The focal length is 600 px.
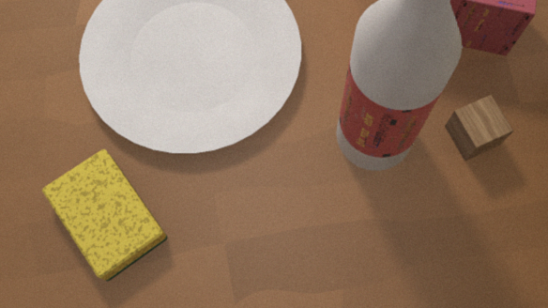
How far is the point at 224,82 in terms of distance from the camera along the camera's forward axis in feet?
1.992

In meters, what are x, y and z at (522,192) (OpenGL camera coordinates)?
(0.240, -0.037, -0.565)

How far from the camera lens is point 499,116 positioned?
21.53 inches

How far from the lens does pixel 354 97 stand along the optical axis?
18.18 inches

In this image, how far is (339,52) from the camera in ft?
2.031

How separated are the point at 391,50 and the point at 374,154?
0.541ft

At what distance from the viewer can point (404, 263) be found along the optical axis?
1.793 ft

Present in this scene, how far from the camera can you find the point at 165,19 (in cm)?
63.3

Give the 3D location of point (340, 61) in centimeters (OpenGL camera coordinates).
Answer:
(6.9, 9.6, -61.6)

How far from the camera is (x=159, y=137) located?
579 mm

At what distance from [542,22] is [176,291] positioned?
46.8cm

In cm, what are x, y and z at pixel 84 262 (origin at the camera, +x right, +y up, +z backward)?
(-17.0, -9.8, -55.7)

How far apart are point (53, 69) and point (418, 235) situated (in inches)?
15.75

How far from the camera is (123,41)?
24.46 inches

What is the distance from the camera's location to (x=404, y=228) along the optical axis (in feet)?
1.827
